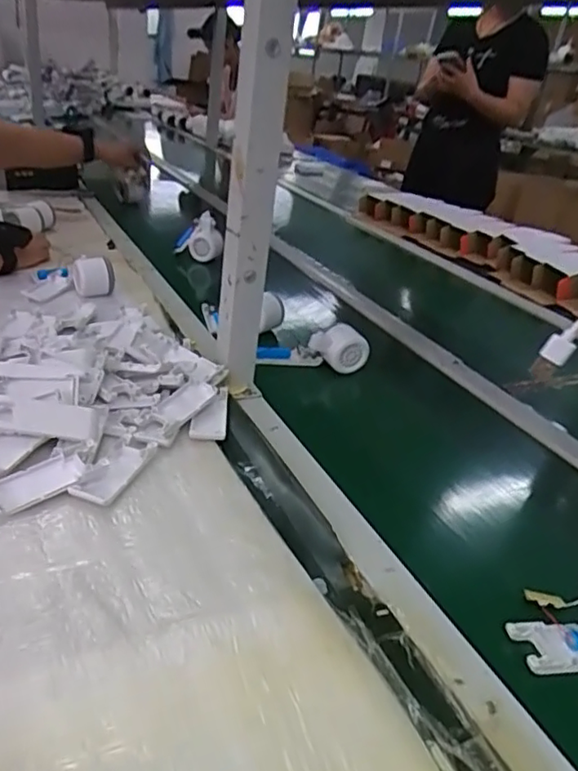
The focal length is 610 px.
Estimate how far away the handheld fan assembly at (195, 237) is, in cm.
120.4
